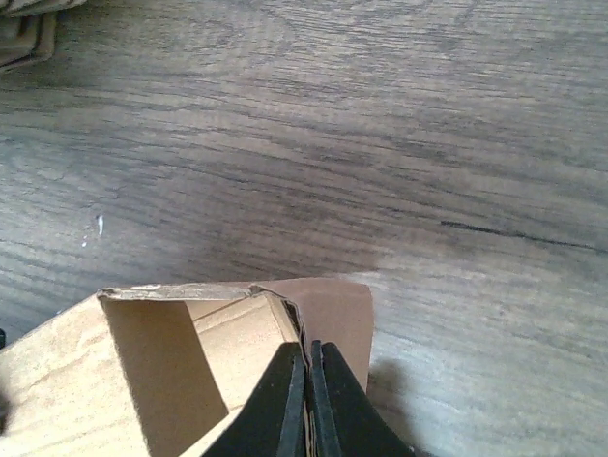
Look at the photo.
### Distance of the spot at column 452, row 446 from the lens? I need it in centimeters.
16.2 cm

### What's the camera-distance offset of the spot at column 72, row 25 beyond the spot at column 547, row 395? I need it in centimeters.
7.6 cm

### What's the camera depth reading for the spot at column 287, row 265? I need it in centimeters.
18.5 cm

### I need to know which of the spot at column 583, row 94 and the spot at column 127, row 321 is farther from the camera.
the spot at column 583, row 94

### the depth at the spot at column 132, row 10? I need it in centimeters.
21.2 cm

